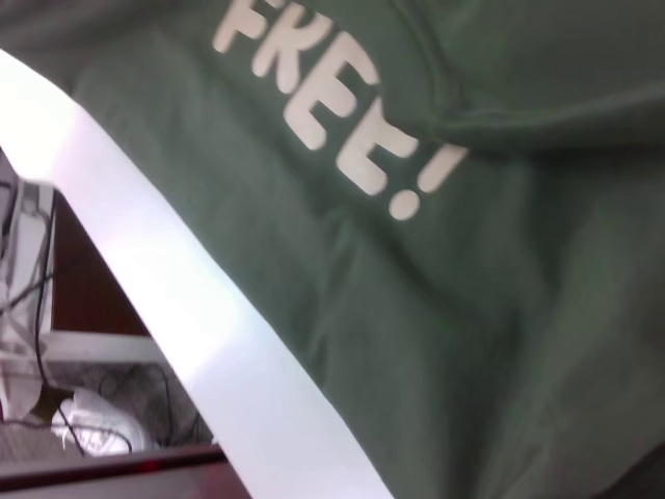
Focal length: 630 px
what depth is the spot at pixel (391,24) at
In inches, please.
About 11.3 inches.
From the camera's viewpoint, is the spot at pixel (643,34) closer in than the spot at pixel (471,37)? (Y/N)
Y
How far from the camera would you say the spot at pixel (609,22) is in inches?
The camera is 9.5 inches from the spot at pixel (609,22).
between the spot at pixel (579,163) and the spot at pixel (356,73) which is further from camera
It would be the spot at pixel (356,73).
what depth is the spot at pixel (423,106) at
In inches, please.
The spot at pixel (423,106) sits about 10.6 inches away.
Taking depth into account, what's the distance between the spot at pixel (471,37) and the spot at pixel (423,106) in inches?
1.4 inches or so.
